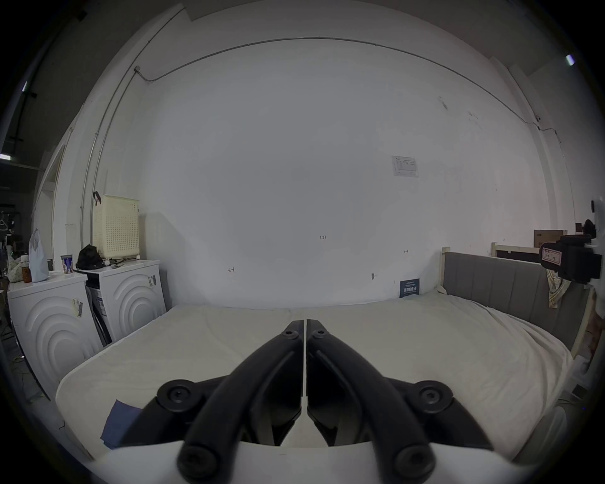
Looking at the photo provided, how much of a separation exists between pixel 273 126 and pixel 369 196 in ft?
2.861

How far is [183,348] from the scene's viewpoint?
58.0 centimetres

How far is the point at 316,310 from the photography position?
1071mm

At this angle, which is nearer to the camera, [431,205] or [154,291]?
[154,291]

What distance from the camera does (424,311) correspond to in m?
0.839

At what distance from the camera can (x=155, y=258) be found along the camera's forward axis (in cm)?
120.4

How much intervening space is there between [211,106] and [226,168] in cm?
69.3

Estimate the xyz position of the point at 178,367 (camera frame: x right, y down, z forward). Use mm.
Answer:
(-464, 464, 454)

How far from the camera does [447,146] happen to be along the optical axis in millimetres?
1126

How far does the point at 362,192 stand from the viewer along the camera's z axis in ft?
3.808

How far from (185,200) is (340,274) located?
1.289 m

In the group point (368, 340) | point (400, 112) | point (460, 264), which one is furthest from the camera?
point (400, 112)

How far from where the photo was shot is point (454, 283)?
927 mm

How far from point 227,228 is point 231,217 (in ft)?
0.265

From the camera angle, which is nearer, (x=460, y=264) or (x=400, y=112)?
(x=460, y=264)

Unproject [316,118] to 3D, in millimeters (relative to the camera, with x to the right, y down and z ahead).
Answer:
(105, -940, 1143)

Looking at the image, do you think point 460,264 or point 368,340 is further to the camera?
point 460,264

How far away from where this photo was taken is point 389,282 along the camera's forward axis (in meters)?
1.173

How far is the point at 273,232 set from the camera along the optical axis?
1.178m

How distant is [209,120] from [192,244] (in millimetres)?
1038

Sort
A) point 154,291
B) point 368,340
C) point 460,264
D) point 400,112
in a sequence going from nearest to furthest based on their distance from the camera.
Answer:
point 368,340 → point 460,264 → point 154,291 → point 400,112

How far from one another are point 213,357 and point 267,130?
4.660 ft

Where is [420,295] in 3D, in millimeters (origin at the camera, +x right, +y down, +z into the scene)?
(854, 385, 1089)
